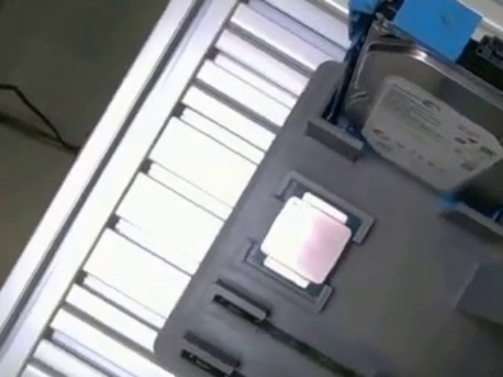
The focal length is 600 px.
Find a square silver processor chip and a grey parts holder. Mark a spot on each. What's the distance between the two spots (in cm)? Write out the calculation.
Square silver processor chip: at (303, 246), depth: about 34.2 cm
Grey parts holder: at (384, 315), depth: about 35.6 cm
Difference across the image: about 6.3 cm
Depth difference = 35.6 - 34.2 = 1.4 cm
Straight-line distance = sqrt(difference across the image^2 + depth difference^2) = sqrt(6.3^2 + 1.4^2) = 6.5 cm
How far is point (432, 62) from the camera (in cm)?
21.1
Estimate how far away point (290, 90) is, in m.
0.364
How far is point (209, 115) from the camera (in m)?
0.365
